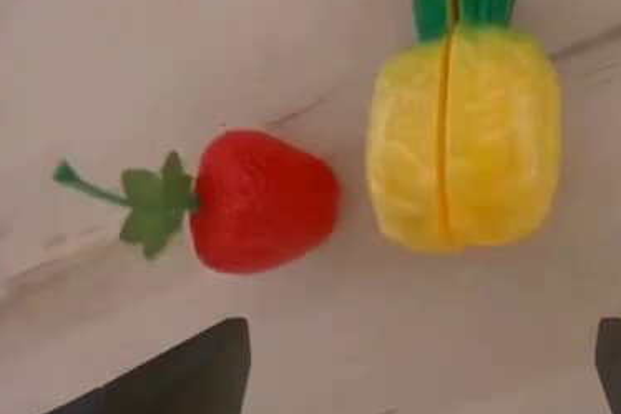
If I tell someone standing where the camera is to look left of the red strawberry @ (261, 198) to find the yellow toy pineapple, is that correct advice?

no

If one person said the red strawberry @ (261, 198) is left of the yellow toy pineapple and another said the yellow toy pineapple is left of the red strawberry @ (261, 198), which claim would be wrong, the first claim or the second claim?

the second claim

